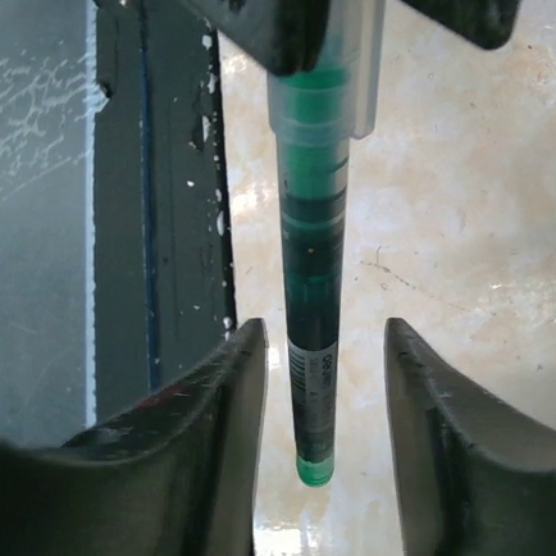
1. Figure out the distance from the fingertips to the green pen at (323, 101).
roughly 94mm
